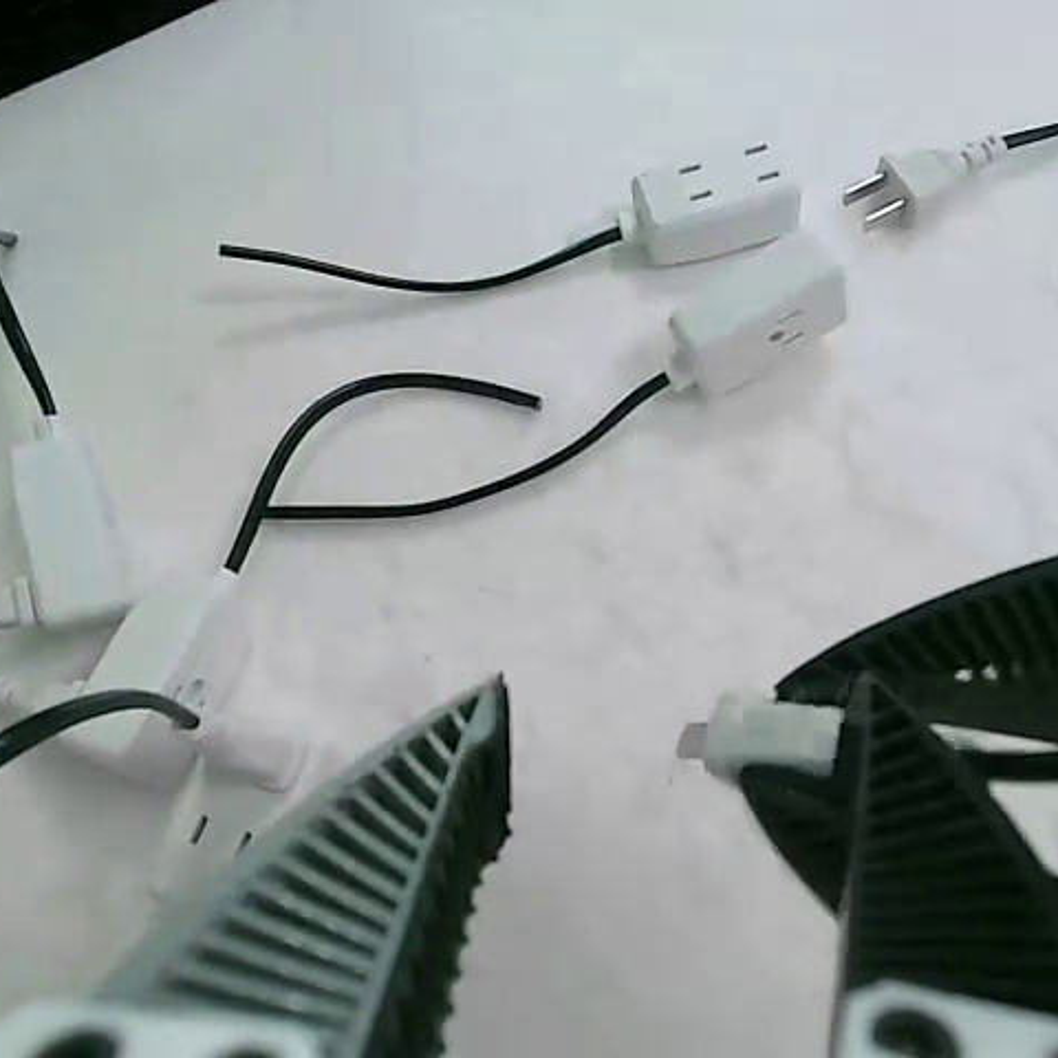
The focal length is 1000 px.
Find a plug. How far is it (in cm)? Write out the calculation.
Position in the image: (715, 203)
Edge pixels: (623, 230), (794, 181)
Size in pixels = sqrt((794 - 623)**2 + (230 - 181)**2) = 178 px
Actual size ~ 5.0 cm
Depth = focal length * actual size / size in pixels = 1000 * 5.0 / 178 = 28.1 cm
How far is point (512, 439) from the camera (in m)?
0.27
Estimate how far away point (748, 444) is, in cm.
25.9
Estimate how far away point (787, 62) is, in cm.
30.0
